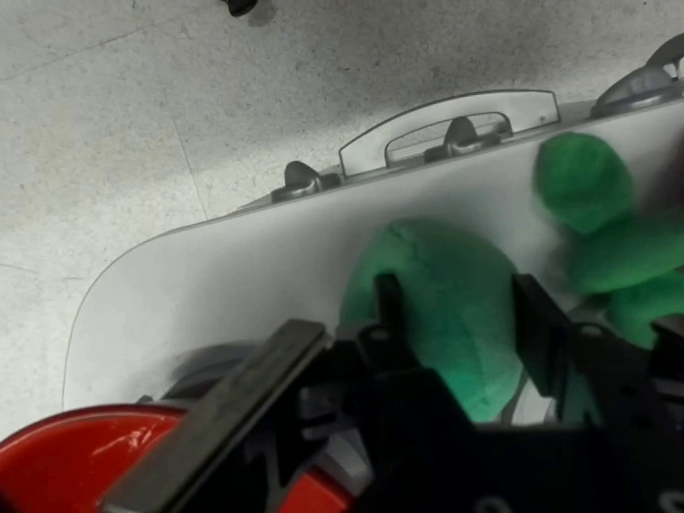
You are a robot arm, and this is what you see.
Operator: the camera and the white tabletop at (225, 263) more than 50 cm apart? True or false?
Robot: False
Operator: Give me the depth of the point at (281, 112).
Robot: About 64.4 cm
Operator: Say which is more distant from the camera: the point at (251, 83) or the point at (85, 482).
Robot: The point at (251, 83)
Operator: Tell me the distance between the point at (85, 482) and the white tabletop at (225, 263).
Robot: About 8.9 cm
